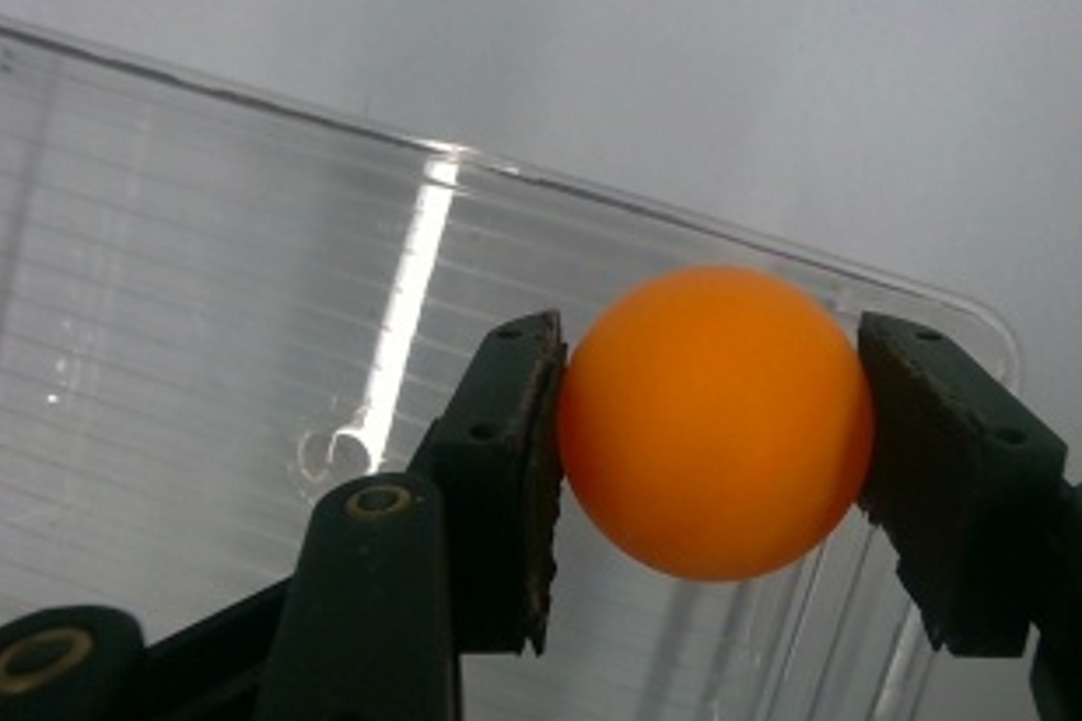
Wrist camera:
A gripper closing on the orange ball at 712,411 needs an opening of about 34 mm.
